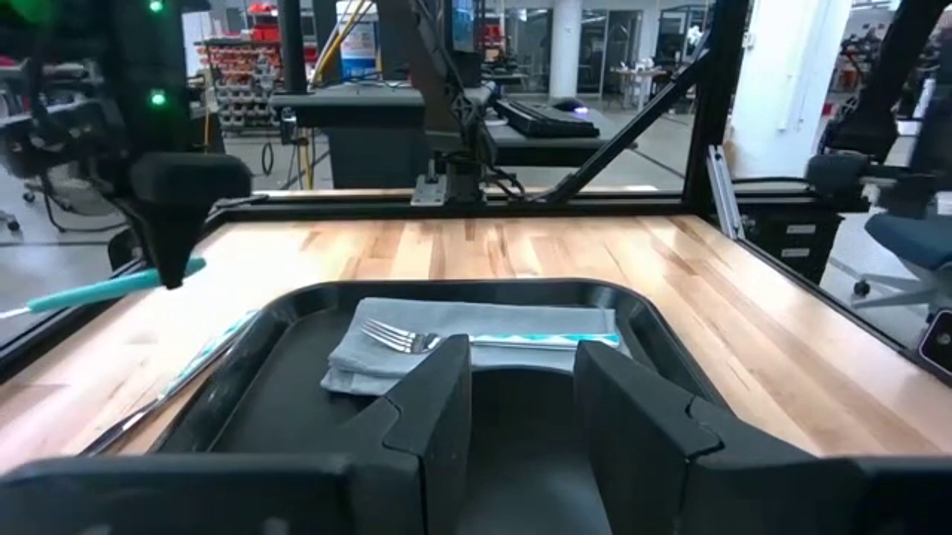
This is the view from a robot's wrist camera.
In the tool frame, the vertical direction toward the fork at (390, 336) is down.
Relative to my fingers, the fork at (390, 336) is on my left.
